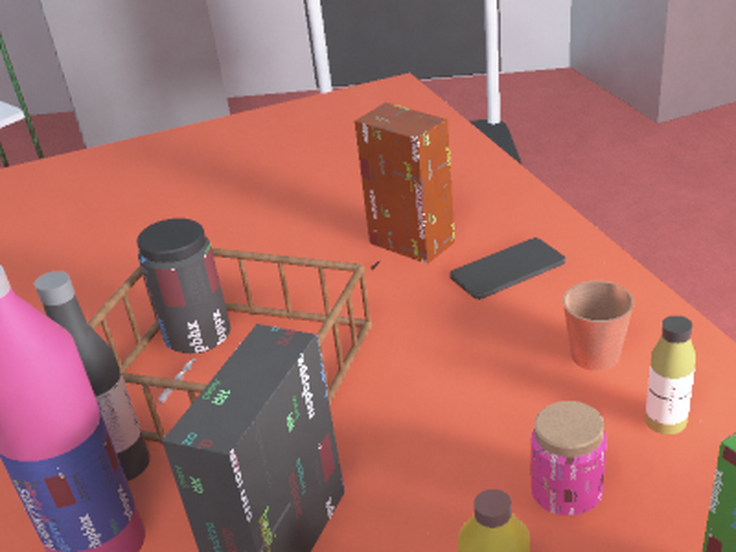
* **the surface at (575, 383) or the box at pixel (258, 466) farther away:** The surface at (575, 383)
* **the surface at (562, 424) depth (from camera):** 899 mm
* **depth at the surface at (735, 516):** 743 mm
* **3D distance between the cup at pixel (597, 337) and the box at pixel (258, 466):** 437 mm
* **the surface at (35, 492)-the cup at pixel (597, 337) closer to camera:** The surface at (35, 492)
